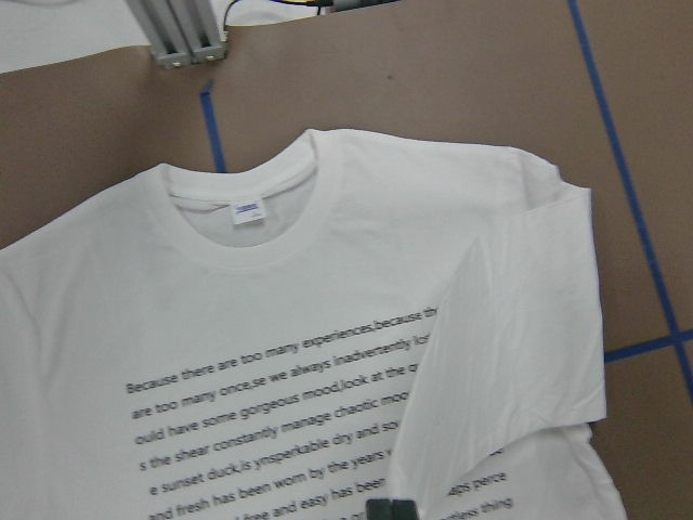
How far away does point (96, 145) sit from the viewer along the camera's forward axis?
1.561ft

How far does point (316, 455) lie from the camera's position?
0.451 meters

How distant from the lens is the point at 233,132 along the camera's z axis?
1.600 ft

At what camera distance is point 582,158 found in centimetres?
51.0

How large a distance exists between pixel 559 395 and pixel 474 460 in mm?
102

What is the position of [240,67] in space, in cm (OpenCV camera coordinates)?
(-10.6, -18.9, 49.6)

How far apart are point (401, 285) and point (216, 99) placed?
256 millimetres

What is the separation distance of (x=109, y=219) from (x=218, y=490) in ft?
0.868

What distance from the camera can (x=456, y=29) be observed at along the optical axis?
1.702 ft

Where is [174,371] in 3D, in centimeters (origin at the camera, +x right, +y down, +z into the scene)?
(-15.6, 10.2, 45.2)

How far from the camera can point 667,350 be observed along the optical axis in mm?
490

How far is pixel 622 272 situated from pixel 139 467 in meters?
0.489

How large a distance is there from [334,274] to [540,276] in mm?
202

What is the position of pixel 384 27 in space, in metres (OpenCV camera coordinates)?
(0.038, -0.237, 0.513)

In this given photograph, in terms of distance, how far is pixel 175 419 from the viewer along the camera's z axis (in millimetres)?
445

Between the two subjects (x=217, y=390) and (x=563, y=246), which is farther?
(x=563, y=246)

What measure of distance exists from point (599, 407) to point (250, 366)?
0.330m

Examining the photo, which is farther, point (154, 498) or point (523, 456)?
point (523, 456)

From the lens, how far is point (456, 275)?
0.481m

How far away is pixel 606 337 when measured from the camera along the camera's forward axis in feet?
1.600
